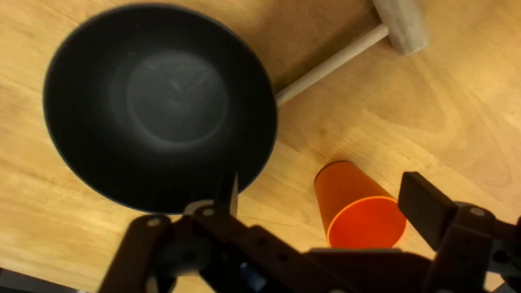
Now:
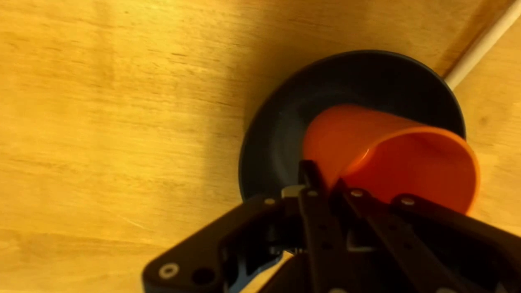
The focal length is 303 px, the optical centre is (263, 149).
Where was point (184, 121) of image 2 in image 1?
[21, 22]
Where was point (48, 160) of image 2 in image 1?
out of view
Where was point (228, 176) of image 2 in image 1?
hidden
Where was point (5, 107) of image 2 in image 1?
out of view
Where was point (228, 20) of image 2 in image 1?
out of view
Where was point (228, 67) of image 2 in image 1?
out of view
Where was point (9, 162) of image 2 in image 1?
out of view
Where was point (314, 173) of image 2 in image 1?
on the gripper
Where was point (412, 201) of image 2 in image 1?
on the gripper
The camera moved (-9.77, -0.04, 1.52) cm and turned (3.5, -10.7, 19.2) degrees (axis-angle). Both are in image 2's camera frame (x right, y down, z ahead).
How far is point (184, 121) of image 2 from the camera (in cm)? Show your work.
In image 1: (21, 22)
Lens distortion: small
Corrected for the turn = (21, 22) rotated by (-3.5, 10.7, -19.2) degrees = (84, 123)
Shift in x = 84 - 184 = -100 px
Pixels from centre = 84 - 263 = -179 px
Depth = (focal length × move right - pixels from centre × move ahead) / shift = (303 × (-9.77) - (-179) × 1.52) / (-100) = (-2960.31 - (-272.08)) / (-100) = -2688.23 / (-100) = 26.9 cm
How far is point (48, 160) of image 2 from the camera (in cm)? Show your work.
In image 1: out of view, so can't triangulate
Estimated depth ≈ 27.3 cm
